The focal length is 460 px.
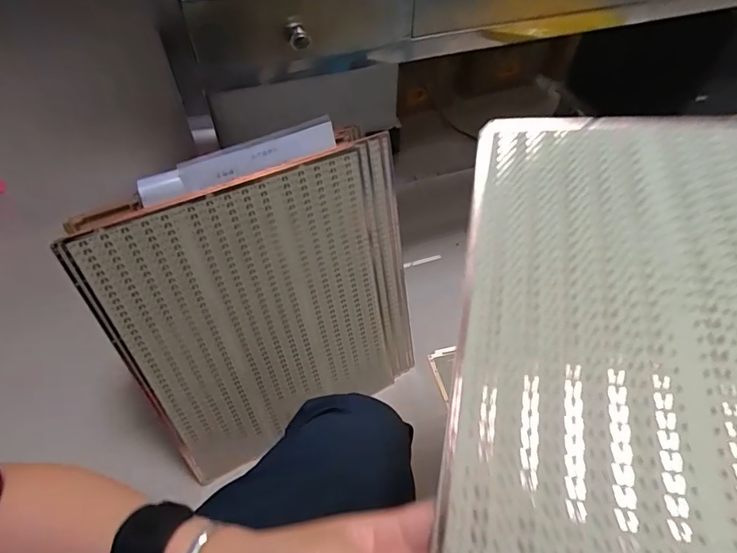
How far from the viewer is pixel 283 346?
77.8 cm

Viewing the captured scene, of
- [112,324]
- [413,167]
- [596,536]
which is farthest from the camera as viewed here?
[413,167]

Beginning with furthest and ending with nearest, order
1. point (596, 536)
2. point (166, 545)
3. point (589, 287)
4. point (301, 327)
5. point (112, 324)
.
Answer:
point (301, 327) > point (112, 324) > point (589, 287) > point (166, 545) > point (596, 536)

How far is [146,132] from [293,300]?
963 mm

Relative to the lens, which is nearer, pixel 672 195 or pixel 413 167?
pixel 672 195

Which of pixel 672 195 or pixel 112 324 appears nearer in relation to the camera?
pixel 672 195

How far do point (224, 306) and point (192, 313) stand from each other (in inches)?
1.84

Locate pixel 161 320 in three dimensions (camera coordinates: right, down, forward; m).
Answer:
(-0.292, 0.062, 0.651)

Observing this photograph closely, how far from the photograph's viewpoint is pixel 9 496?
0.305 metres

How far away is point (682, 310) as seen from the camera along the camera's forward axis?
0.299 m

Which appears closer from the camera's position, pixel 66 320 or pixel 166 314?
pixel 166 314

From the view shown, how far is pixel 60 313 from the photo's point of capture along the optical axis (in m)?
1.440

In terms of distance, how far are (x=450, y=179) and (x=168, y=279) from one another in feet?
2.557

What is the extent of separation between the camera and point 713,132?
387 mm

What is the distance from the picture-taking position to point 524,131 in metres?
0.426

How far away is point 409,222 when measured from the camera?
1224 millimetres

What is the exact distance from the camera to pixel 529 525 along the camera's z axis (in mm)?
248

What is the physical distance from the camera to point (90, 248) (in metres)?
0.558

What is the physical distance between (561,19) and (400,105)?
100.2 cm

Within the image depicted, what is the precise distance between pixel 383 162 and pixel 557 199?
383mm

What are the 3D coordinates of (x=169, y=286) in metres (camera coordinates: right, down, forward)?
(-0.273, 0.013, 0.629)

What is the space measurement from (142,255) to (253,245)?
14.6cm

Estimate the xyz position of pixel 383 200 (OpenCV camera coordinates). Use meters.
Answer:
(0.024, -0.124, 0.747)
